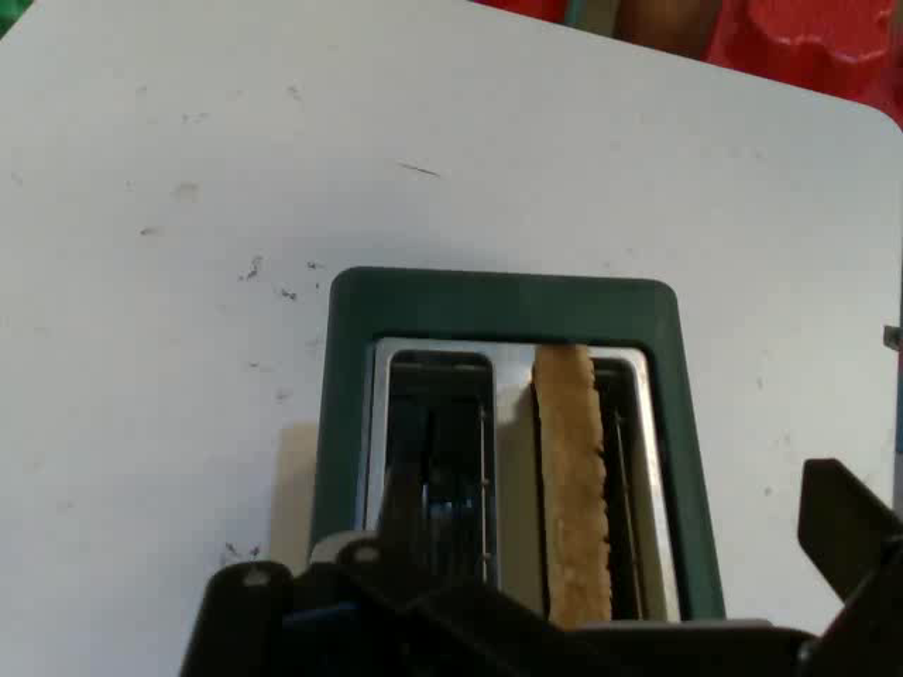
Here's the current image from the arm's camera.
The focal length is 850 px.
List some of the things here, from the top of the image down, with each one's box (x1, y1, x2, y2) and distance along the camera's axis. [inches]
1. green toaster: [312, 268, 724, 621], 13.4 in
2. brown bread slice: [533, 346, 611, 629], 8.6 in

